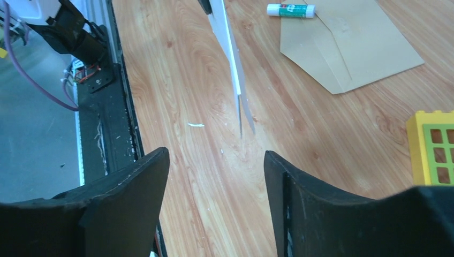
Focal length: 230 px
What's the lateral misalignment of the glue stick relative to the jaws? Right by 5.2 inches.
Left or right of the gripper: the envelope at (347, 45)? Right.
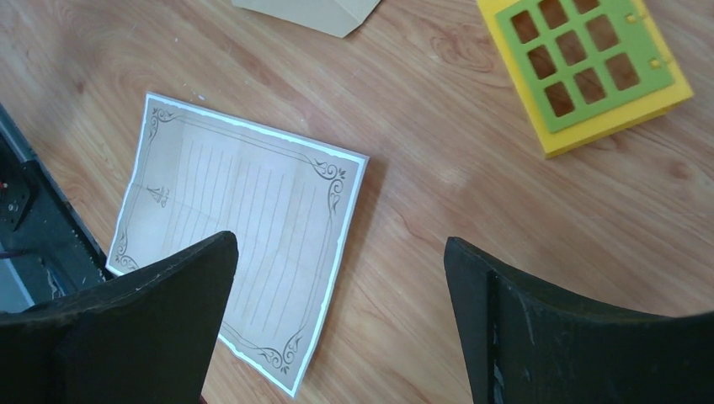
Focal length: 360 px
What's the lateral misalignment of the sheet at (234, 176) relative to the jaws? Left by 3.9 inches.
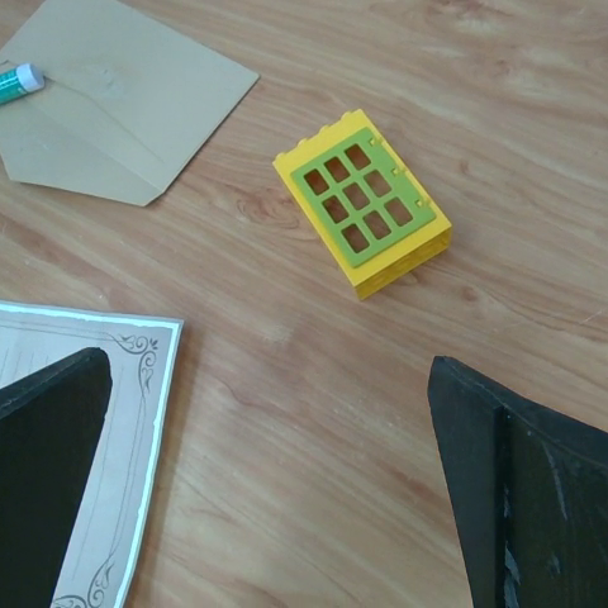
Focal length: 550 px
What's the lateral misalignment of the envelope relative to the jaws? Left by 5.3 inches.
